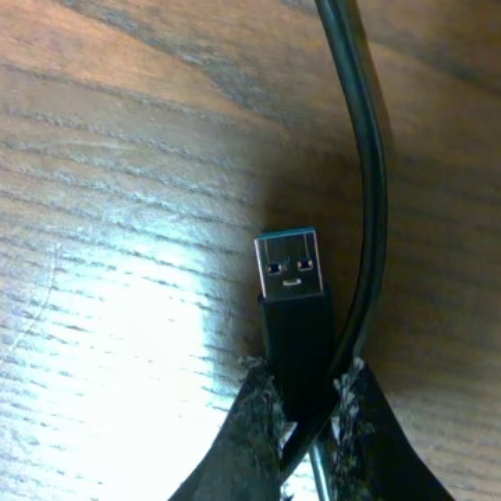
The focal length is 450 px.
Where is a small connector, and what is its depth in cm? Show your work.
Location: (291, 279)
Edge pixels: (284, 232), (293, 296)
Span in pixels = √((293 − 284)² + (296 − 232)²) = 65 px
Actual span ≈ 1.3 cm
Distance = focal length × actual span / span in pixels = 450 × 1.3 / 65 = 9.0 cm
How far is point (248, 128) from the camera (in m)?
0.089
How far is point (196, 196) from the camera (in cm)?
9.2
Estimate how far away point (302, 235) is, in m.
0.089
